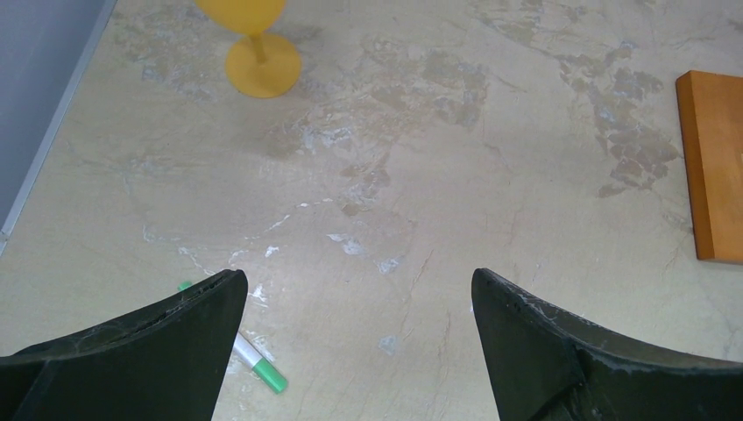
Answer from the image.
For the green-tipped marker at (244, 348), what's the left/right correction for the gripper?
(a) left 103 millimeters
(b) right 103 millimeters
(a)
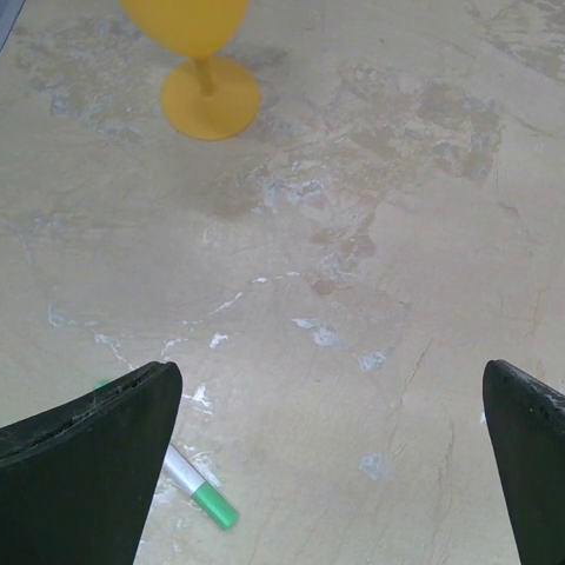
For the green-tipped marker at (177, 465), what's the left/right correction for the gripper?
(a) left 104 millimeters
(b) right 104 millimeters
(a)
